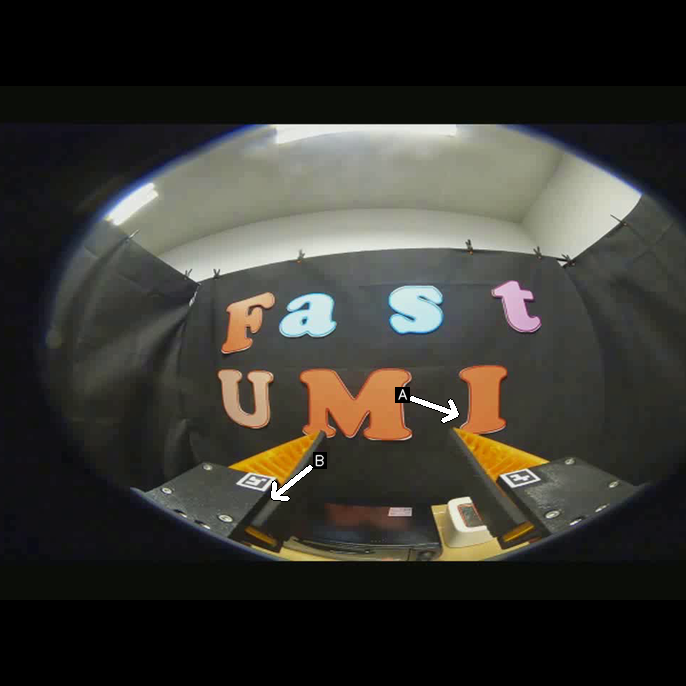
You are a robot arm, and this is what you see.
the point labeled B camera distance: 0.07 m.
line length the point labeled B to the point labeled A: 0.52 m.
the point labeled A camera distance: 0.48 m.
